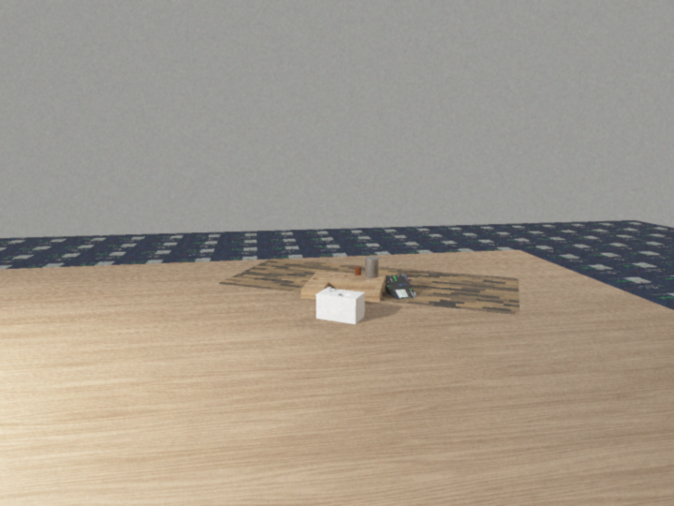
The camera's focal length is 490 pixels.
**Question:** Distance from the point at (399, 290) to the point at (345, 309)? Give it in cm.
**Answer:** 17.7

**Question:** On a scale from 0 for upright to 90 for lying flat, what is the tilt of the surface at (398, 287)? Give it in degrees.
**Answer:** 59

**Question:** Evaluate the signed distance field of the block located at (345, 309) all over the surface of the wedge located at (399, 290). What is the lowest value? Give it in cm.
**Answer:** 11.2

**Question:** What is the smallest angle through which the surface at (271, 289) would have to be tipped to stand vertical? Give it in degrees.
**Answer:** 90

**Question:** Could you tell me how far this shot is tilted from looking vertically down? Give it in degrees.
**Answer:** 78

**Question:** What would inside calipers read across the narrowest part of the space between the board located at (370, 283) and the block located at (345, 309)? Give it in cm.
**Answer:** 6.2

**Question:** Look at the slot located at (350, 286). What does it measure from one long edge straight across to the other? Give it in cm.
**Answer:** 4.9

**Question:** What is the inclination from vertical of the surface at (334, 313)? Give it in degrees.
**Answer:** 0

